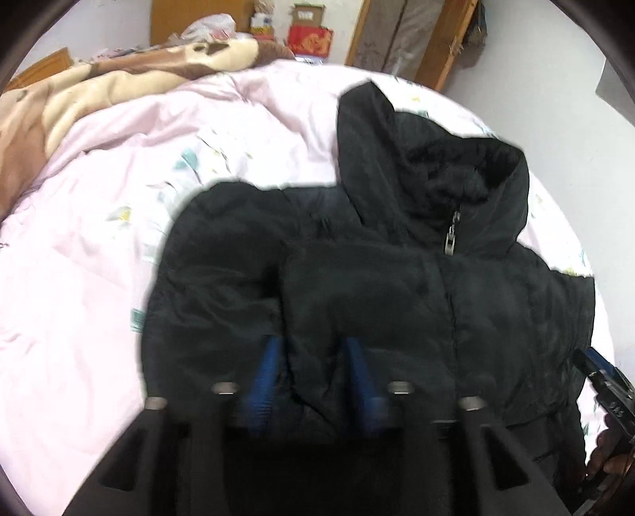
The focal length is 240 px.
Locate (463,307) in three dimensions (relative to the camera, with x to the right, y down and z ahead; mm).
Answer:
(111, 23, 157)

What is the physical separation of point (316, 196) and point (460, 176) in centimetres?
19.9

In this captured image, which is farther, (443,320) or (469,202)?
(469,202)

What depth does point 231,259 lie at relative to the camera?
0.426 feet

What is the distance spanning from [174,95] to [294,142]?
26.1cm

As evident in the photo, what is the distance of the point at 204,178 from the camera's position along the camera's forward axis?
0.762 feet

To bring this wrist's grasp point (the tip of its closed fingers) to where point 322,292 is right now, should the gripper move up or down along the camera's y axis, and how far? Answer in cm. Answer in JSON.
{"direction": "up", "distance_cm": 2.6}

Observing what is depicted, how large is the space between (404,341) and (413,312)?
0.062 feet

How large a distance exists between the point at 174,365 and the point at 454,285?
0.192m

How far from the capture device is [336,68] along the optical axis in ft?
2.118

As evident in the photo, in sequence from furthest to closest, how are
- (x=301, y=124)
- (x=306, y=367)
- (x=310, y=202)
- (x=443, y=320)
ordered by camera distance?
(x=301, y=124) > (x=310, y=202) > (x=443, y=320) > (x=306, y=367)

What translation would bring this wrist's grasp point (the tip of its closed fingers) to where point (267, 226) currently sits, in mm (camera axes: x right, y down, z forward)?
(-27, -64, 9)

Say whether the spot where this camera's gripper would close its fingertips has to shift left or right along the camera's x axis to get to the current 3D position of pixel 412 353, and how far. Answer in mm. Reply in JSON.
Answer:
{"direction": "right", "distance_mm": 57}

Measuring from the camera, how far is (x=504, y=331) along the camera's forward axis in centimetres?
15.1

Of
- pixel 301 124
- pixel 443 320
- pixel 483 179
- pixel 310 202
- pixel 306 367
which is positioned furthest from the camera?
pixel 301 124

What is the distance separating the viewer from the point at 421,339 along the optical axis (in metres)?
0.133

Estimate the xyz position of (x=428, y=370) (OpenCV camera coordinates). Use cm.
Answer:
(6.8, 5.5, 12.6)

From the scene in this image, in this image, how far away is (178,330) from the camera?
0.110 metres

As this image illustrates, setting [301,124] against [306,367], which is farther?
[301,124]

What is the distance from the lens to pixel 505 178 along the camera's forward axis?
23.2 cm

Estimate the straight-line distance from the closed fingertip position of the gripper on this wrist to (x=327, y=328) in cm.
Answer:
1.2

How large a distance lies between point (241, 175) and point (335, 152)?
0.134 metres

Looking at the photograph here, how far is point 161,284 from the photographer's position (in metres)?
0.119

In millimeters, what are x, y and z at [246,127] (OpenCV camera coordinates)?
(-102, -226, 310)

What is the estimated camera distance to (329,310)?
128 millimetres

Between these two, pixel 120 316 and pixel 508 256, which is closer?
pixel 120 316
